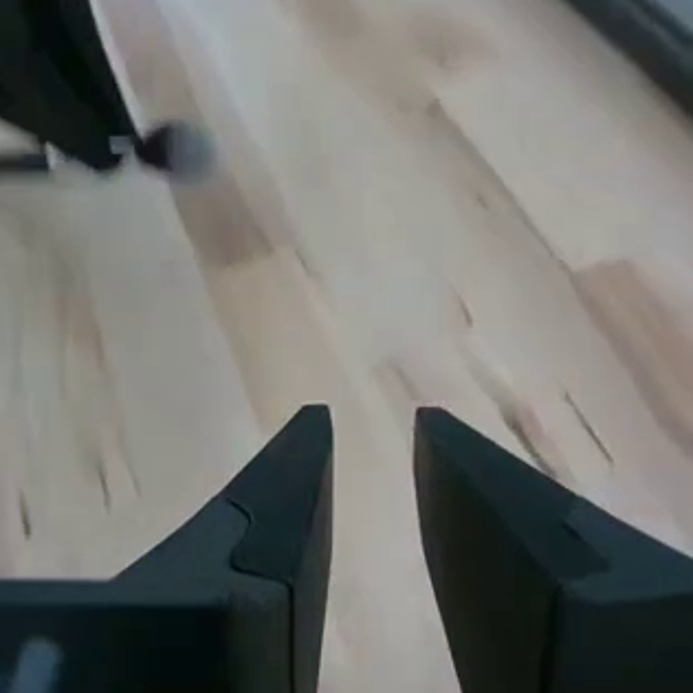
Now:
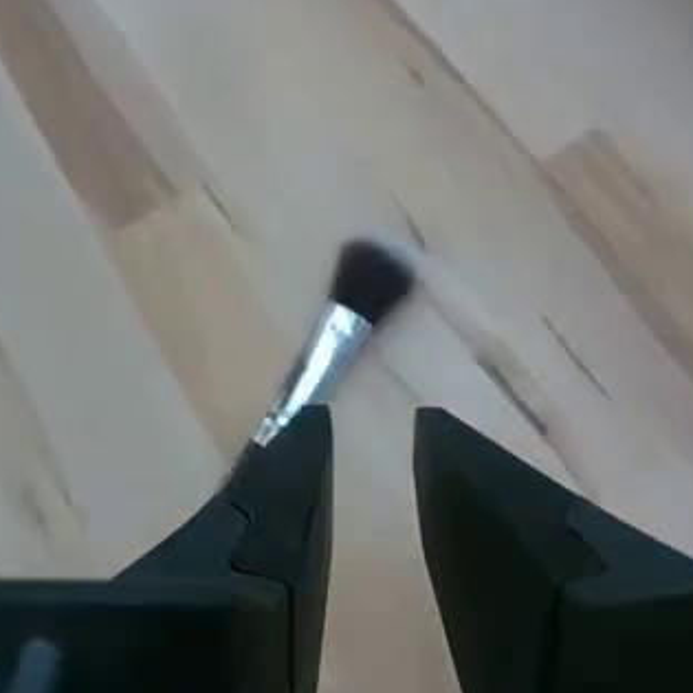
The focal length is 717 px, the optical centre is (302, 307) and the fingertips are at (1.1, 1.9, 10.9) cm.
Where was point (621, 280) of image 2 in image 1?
[633, 374]
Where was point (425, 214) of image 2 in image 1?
[473, 299]
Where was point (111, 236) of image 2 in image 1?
[212, 273]
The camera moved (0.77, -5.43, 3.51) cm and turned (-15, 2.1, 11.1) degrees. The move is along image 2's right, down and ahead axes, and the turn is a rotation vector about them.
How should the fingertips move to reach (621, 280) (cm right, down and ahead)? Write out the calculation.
Match in image 1: (633, 374)
Lens distortion: small
With the camera's turn undone = (633, 374) rotated by (15, -2.1, -11.1) degrees = (597, 123)
Parallax in y = 123 - 280 = -157 px
Pixels from centre = 123 - 307 = -184 px
Depth = (focal length * move down - pixels from centre * move ahead) / parallax = (717 * (-5.43) - (-184) * 3.51) / (-157) = (-3893.31 - (-645.84)) / (-157) = -3247.47 / (-157) = 20.7 cm
Right of the camera = (x - centre x) * depth / focal length = (621 - 302) * 20.7 / 717 = 9.2 cm
Down from the camera = (y - centre y) * depth / focal length = (280 - 307) * 20.7 / 717 = -0.8 cm
Offset = (right, down, depth) - fingertips = (9.2, -0.8, 20.7) - (1.1, 1.9, 10.9) = (8.1, -2.7, 9.8) cm
Between the fingers? no
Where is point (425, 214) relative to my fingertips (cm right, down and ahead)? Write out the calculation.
Match in image 1: (473, 299)
Lens distortion: small
With the camera's turn undone = (473, 299) rotated by (15, -2.1, -11.1) degrees = (429, 76)
Parallax in y = 76 - 214 = -138 px
Pixels from centre = 76 - 307 = -231 px
Depth = (focal length * move down - pixels from centre * move ahead) / parallax = (717 * (-5.43) - (-231) * 3.51) / (-138) = (-3893.31 - (-810.81)) / (-138) = -3082.5 / (-138) = 22.3 cm
Right of the camera = (x - centre x) * depth / focal length = (425 - 302) * 22.3 / 717 = 3.8 cm
Down from the camera = (y - centre y) * depth / focal length = (214 - 307) * 22.3 / 717 = -2.9 cm
Offset = (right, down, depth) - fingertips = (3.8, -2.9, 22.3) - (1.1, 1.9, 10.9) = (2.7, -4.8, 11.4) cm
Between the fingers? no
